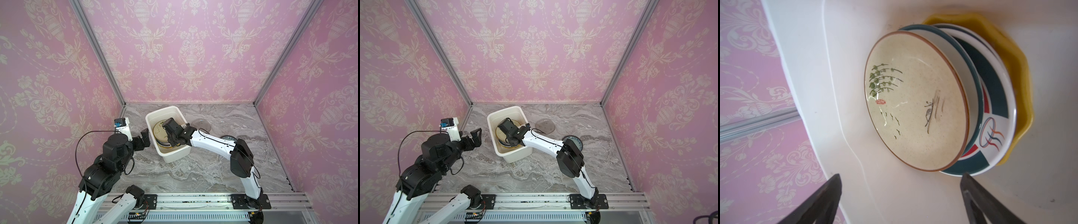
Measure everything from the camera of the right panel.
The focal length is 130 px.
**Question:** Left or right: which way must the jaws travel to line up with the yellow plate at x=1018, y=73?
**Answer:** Right, no doubt.

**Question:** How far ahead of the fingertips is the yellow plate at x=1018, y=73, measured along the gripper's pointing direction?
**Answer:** About 4.6 centimeters, forward only.

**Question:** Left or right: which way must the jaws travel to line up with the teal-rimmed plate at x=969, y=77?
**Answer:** Looks like right.

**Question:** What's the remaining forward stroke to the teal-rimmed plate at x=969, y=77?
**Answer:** Estimated 5.2 centimeters.

